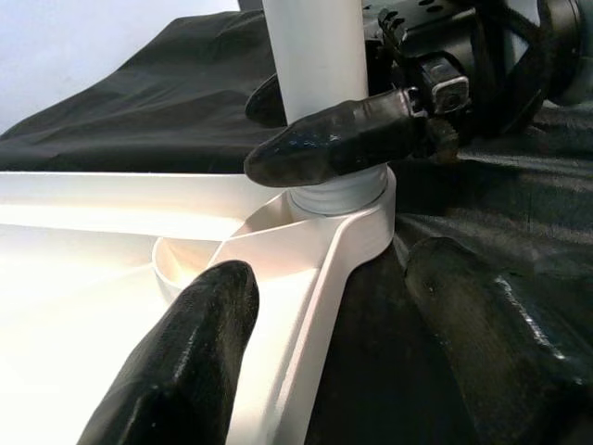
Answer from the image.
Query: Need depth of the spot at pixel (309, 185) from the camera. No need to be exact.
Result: 17 centimeters
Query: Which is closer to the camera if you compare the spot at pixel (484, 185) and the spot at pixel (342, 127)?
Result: The spot at pixel (342, 127)
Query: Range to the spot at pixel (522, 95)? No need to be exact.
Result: 14 centimeters
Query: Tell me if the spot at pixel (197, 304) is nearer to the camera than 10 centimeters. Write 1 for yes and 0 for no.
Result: 1
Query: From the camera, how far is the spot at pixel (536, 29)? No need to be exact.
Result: 13 centimeters
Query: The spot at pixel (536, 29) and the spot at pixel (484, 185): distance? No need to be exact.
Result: 11 centimeters
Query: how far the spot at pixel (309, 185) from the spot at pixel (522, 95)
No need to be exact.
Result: 9 centimeters
